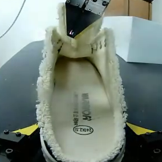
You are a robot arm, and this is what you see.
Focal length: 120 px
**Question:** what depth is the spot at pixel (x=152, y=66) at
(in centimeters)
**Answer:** roughly 33.3 cm

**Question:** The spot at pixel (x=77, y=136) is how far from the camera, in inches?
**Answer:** roughly 3.6 in

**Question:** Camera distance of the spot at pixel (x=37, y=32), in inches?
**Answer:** roughly 54.6 in

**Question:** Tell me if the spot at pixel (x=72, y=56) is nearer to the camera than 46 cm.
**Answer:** yes

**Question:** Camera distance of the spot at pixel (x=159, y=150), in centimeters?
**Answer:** roughly 5.4 cm

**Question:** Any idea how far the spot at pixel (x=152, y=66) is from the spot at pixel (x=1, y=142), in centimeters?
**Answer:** roughly 40.0 cm

